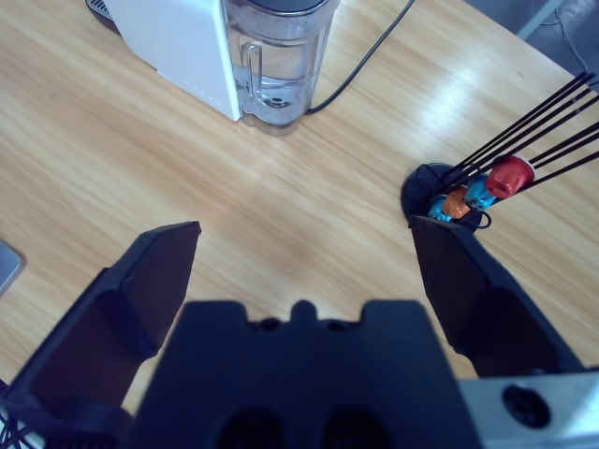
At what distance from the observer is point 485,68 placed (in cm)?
43.2

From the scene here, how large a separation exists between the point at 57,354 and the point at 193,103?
0.374m

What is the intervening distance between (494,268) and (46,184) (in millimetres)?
431

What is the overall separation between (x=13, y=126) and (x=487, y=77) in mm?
658

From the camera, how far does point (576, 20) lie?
162.7 cm

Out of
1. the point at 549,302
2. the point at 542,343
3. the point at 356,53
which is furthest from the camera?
the point at 356,53

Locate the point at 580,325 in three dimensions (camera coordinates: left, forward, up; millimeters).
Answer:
(-365, 359, -118)

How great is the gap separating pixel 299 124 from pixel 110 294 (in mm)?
347

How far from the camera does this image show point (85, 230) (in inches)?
12.19

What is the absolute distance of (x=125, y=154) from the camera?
334 mm

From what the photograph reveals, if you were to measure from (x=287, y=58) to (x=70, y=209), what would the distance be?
0.950 ft

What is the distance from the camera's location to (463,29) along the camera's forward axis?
1.455 ft

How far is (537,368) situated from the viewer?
0.061 m

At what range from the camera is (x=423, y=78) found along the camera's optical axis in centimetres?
41.3

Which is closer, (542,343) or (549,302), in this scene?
(542,343)

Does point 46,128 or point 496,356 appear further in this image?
point 46,128

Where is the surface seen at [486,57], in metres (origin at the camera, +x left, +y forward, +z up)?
(-0.287, 0.437, 0.288)

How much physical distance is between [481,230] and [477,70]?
0.260 meters

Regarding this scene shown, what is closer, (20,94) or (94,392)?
(94,392)

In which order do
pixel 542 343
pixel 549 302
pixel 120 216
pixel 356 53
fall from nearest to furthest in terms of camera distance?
pixel 542 343, pixel 120 216, pixel 549 302, pixel 356 53

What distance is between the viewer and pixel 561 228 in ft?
1.270

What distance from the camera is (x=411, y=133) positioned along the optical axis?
0.391 meters

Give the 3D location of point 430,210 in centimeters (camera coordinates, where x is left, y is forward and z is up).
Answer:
(-14.9, 33.3, 3.2)
